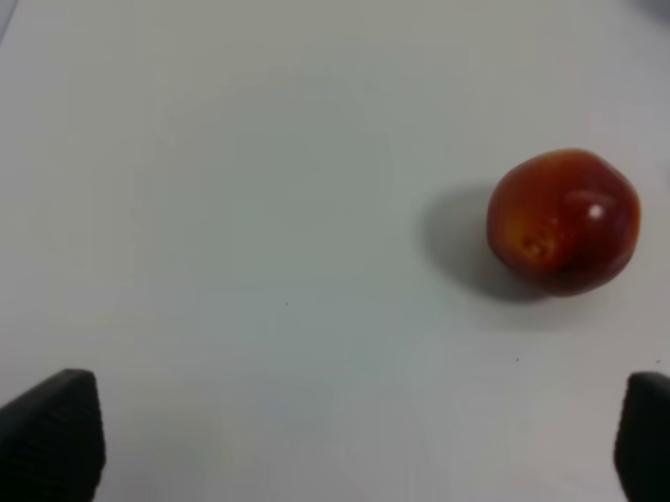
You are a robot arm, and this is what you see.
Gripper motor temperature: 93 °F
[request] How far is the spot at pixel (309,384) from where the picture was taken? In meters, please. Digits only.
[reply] 0.336
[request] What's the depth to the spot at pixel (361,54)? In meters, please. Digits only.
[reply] 0.447
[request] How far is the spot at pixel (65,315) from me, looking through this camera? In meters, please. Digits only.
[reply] 0.355
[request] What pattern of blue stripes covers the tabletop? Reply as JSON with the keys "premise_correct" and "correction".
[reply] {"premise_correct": false, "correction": "The tabletop has no blue stripes; it is a plain, pale surface."}
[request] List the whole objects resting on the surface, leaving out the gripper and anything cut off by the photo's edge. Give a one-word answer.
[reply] Apple
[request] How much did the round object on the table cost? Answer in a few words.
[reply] Can't tell from the photo.
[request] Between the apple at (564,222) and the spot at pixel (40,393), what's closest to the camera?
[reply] spot at pixel (40,393)
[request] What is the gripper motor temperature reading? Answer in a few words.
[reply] 93 °F
